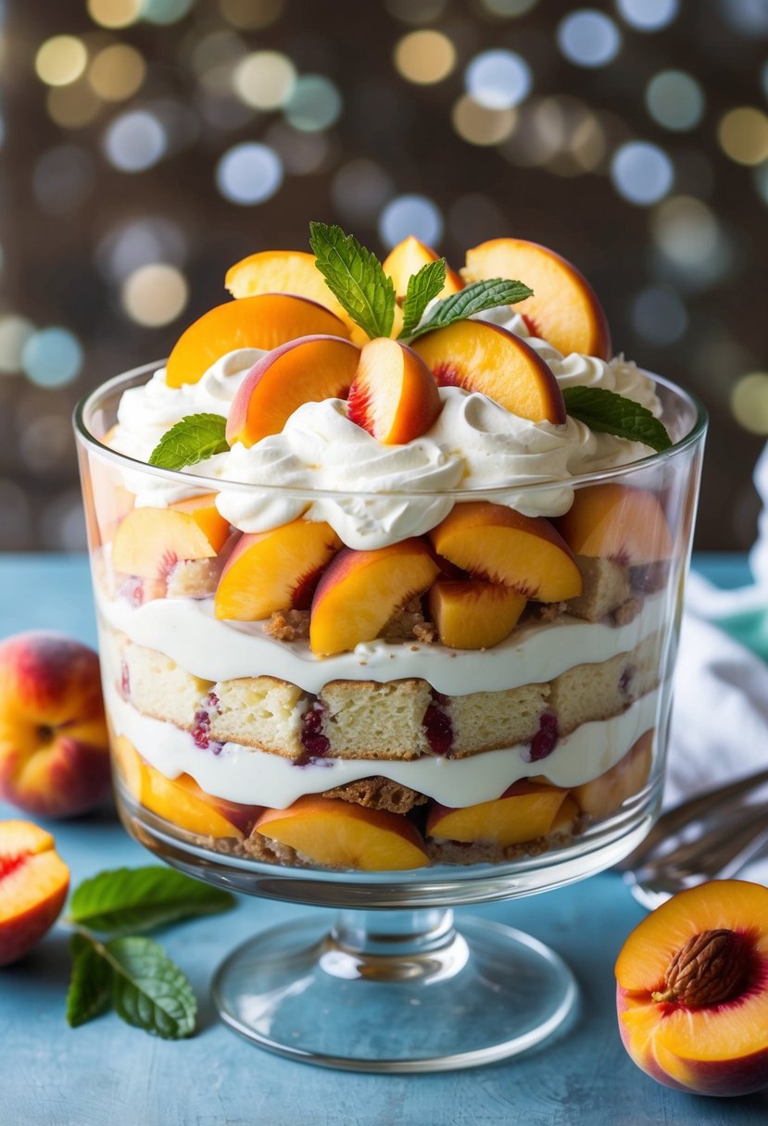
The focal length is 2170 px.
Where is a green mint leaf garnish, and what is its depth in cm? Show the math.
Location: (143, 900)
Endpoints: (69, 905), (231, 895)
Apparent size = √((231 − 69)² + (905 − 895)²) = 162 px
Real size ≈ 5.6 cm
Depth = focal length × real size / apparent size = 2170 × 5.6 / 162 = 75.0 cm
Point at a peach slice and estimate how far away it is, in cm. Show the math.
Location: (246, 331)
Endpoints: (168, 358), (323, 306)
Apparent size = √((323 − 168)² + (358 − 306)²) = 163 px
Real size ≈ 5.0 cm
Depth = focal length × real size / apparent size = 2170 × 5.0 / 163 = 66.6 cm
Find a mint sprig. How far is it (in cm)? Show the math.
Location: (355, 278)
Endpoints: (317, 223), (390, 332)
Apparent size = √((390 − 317)² + (332 − 223)²) = 131 px
Real size ≈ 4.0 cm
Depth = focal length × real size / apparent size = 2170 × 4.0 / 131 = 66.3 cm
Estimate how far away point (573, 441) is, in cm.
62.5
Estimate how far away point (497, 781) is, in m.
0.617
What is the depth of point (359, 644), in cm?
59.5
